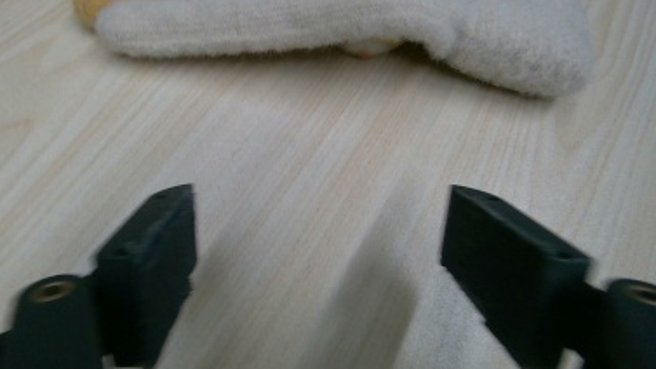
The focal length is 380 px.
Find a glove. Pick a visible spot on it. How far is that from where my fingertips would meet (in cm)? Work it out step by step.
Where the fingertips would meet: at (319, 211), depth ≈ 11.4 cm
Glove: at (500, 25), depth ≈ 12.9 cm
Ahead = object depth − fingertip depth = 12.9 − 11.4 = 1.5 cm
Right of the fingertips ≈ 6.4 cm
Down from the fingertips ≈ -6.3 cm
Total distance = √(ahead² + right² + down²) = √(1.5² + 6.4² + (-6.3)²) = 9.1 cm
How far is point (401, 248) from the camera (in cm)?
12.0
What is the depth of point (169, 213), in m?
0.078
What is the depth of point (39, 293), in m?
0.062
